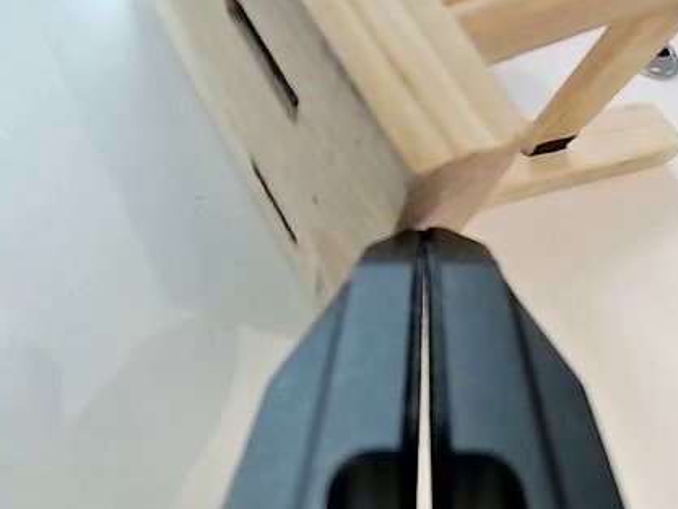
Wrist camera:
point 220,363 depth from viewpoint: 18.4 cm
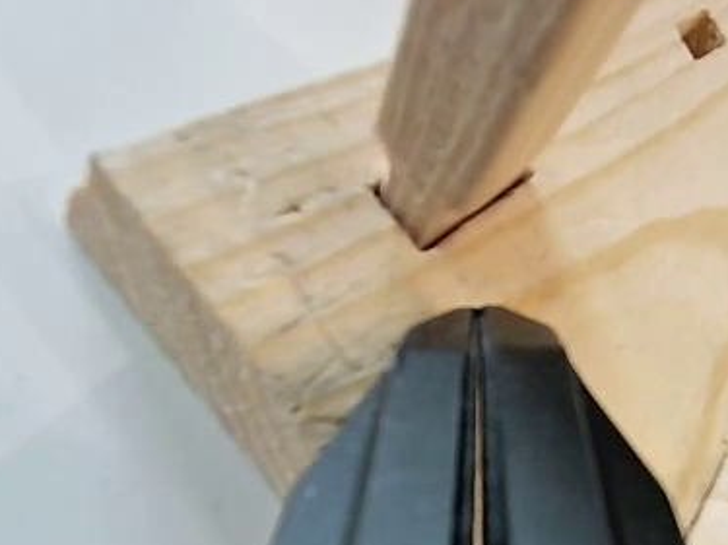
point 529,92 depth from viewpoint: 7.4 cm
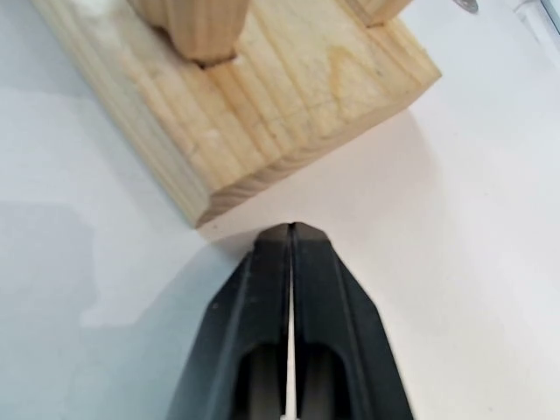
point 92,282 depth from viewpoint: 7.3 cm
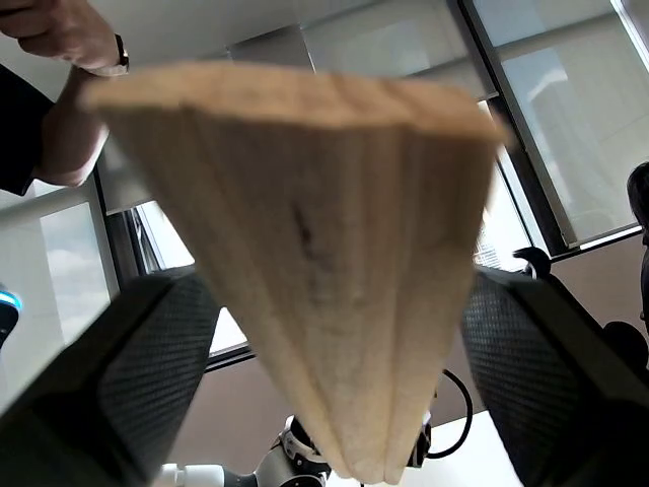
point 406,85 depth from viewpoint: 6.3 cm
